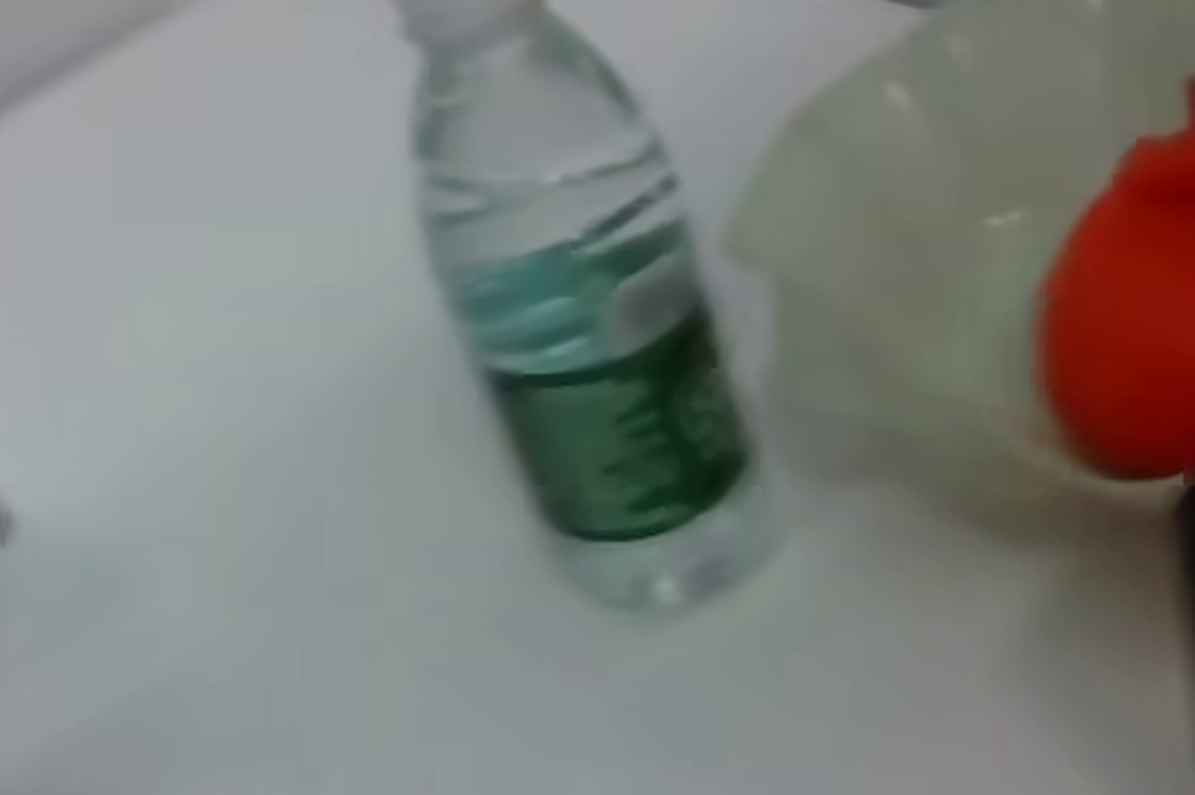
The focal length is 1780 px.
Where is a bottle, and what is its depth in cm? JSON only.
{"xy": [554, 231], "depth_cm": 38.7}
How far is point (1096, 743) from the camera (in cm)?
38.3
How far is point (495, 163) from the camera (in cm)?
38.3
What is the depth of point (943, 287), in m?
0.50
